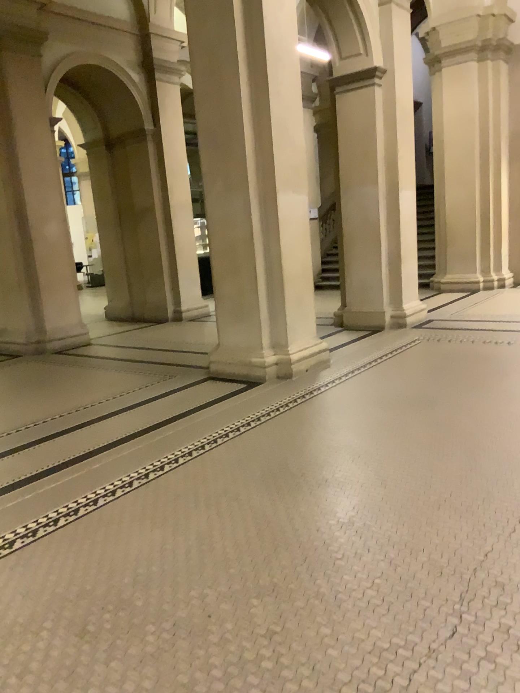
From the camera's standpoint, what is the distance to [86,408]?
4980mm

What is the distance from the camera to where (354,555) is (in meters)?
2.45

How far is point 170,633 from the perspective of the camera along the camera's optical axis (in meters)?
2.07

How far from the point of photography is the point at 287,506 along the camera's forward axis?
2.94 metres

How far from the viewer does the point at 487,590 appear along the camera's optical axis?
2.15 m

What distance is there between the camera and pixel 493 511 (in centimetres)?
271

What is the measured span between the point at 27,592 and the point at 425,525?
1.75 m

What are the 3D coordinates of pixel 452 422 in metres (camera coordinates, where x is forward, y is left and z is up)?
(3.94, -1.32, -0.57)

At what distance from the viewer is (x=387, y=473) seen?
322 cm

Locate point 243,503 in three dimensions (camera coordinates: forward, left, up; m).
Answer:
(3.02, 0.08, -0.86)

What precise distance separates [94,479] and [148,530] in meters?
0.83

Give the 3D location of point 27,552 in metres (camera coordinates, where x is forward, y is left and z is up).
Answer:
(2.71, 1.09, -1.00)

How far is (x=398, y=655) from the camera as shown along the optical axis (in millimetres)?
1868

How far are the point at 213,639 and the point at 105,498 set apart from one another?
1.41m

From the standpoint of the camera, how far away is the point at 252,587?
229cm

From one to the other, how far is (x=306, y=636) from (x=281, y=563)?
463 mm
